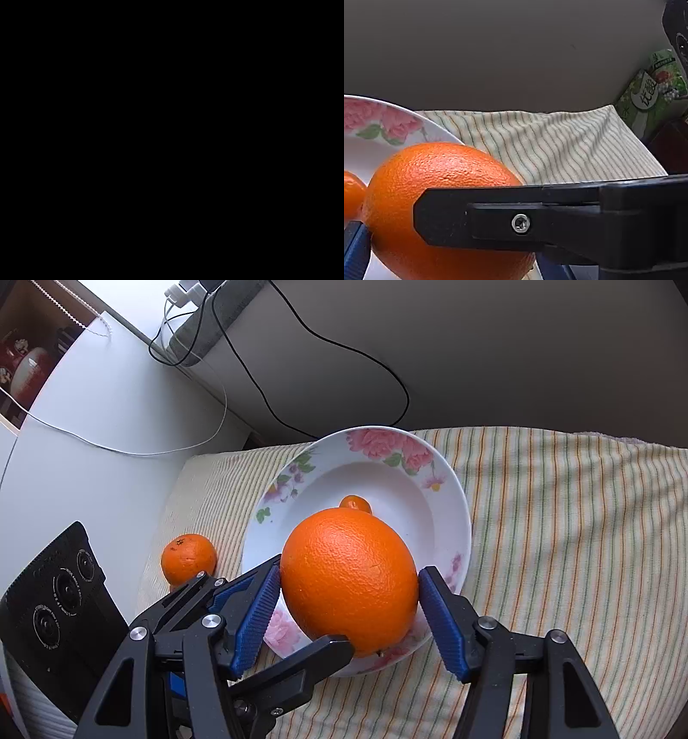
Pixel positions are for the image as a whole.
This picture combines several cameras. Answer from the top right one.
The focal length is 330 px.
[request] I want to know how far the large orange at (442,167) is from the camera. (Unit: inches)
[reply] 4.6 in
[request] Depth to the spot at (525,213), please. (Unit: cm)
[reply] 7.8 cm
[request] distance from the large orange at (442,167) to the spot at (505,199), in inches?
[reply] 1.6 in
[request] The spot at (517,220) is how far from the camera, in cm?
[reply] 8.0 cm
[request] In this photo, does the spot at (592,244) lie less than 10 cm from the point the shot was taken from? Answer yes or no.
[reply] Yes
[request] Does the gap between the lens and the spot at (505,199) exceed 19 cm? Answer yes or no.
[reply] No
